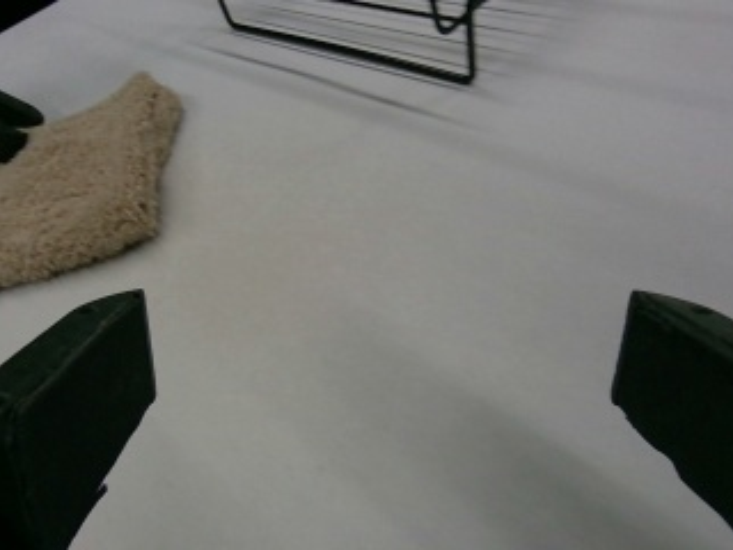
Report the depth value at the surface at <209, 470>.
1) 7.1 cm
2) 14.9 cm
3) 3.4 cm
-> 2)
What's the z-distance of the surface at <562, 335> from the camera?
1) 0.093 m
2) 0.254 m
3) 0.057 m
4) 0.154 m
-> 4)
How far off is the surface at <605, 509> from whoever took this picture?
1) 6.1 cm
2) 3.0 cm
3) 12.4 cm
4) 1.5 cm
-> 3)
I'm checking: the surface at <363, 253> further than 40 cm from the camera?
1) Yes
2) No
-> 2)
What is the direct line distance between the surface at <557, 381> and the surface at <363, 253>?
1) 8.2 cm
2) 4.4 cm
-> 1)
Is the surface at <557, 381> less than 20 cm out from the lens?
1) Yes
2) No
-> 1)
